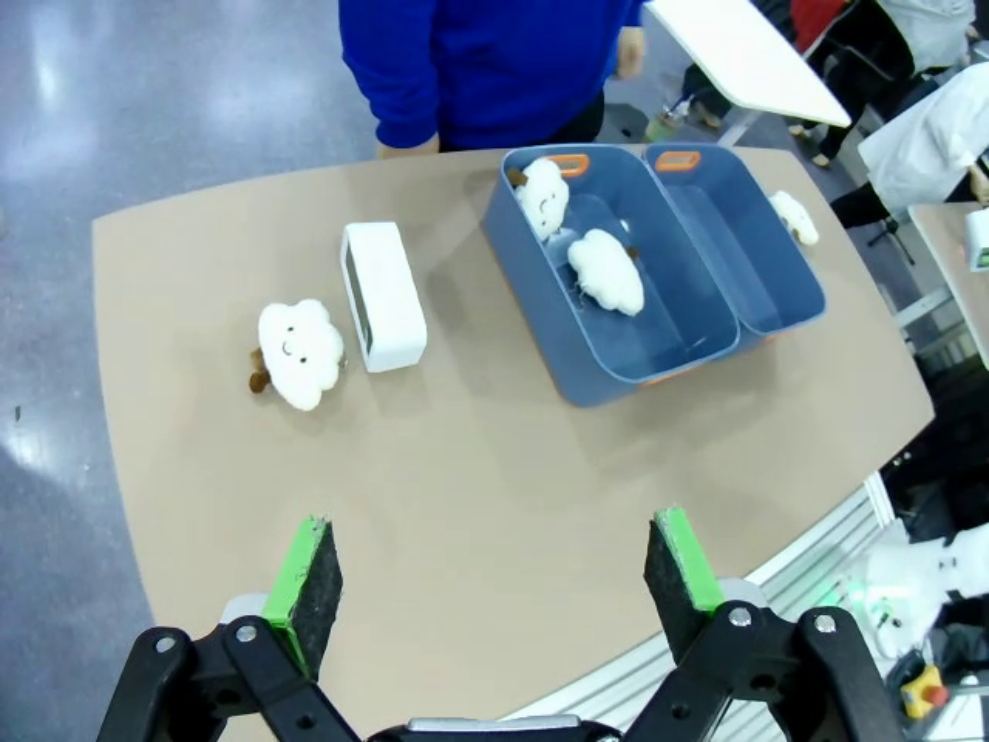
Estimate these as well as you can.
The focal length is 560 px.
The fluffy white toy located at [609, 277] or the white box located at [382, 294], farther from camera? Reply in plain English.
The farther one is the fluffy white toy.
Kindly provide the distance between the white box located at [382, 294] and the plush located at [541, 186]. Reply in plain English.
approx 22.6 cm
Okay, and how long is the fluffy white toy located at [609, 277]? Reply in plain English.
Estimated 10.1 cm.
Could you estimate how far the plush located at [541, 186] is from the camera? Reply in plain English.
Depth: 57.9 cm.
